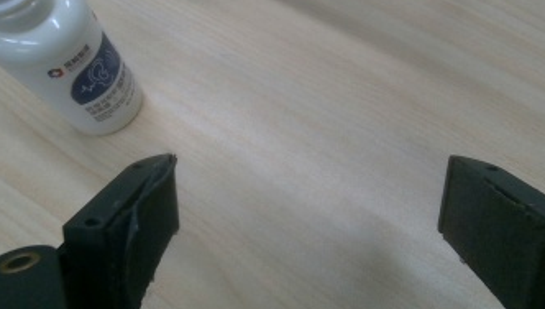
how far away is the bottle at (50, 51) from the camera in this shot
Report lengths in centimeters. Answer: It's 9.6 centimeters away.
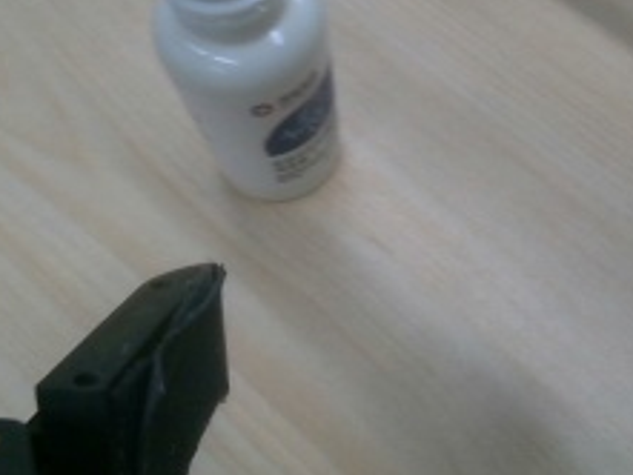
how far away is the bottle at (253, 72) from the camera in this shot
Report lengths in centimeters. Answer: It's 10.5 centimeters away.
